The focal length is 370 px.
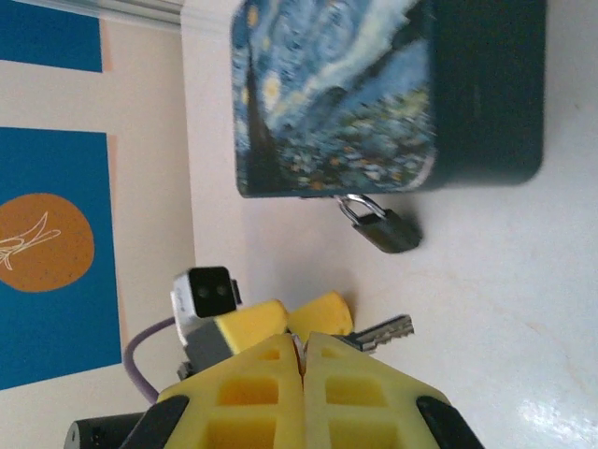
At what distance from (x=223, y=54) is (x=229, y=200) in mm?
193

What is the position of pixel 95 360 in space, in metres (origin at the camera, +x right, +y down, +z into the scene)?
(-0.347, 0.234, 0.627)

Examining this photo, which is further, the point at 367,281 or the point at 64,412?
the point at 64,412

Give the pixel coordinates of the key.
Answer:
[380, 331]

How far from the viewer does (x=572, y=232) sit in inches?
5.88

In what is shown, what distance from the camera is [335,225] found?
0.951 feet

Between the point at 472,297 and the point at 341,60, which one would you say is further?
the point at 472,297

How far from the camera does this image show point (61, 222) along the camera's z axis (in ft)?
2.00

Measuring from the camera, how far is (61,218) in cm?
61.0

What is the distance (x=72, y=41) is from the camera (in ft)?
2.06

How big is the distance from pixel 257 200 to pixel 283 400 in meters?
0.36

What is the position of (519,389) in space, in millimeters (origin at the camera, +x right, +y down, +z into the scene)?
(105, 78, 172)

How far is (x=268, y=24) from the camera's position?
0.678 feet

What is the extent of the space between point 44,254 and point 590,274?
2.291ft

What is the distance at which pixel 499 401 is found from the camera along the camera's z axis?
180 mm

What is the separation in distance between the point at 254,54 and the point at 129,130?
0.53 m

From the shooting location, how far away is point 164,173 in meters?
0.69

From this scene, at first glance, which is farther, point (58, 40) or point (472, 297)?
point (58, 40)
